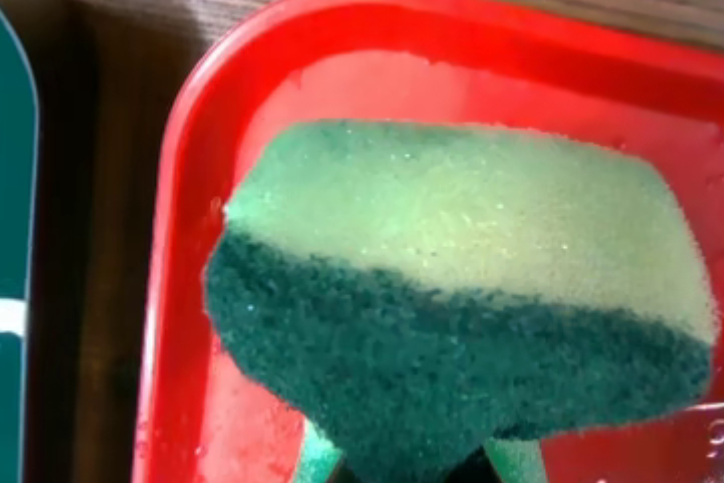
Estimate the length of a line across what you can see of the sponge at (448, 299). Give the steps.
Real size ≈ 5.1 cm
Endpoints: (221, 338), (700, 258)
Size in pixels = √((700 - 221)² + (338 - 258)²) = 486 px
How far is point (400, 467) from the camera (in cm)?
7.0
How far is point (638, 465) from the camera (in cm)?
17.7
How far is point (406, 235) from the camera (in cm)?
6.4
